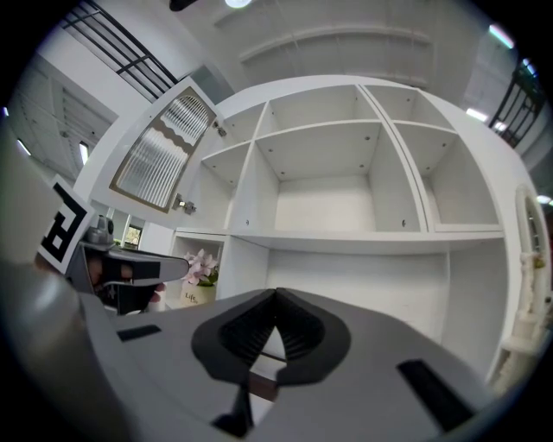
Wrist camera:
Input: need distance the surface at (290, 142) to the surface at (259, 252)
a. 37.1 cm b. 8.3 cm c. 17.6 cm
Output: a. 37.1 cm
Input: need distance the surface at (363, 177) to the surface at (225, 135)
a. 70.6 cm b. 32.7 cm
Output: a. 70.6 cm
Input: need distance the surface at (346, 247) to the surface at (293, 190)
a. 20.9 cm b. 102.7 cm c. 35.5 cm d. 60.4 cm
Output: c. 35.5 cm
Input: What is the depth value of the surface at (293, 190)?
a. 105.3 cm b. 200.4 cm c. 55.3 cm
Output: c. 55.3 cm
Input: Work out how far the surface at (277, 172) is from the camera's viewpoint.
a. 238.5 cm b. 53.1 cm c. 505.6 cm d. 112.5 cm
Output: b. 53.1 cm
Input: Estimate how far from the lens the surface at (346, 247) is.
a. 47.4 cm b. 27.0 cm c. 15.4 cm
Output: b. 27.0 cm
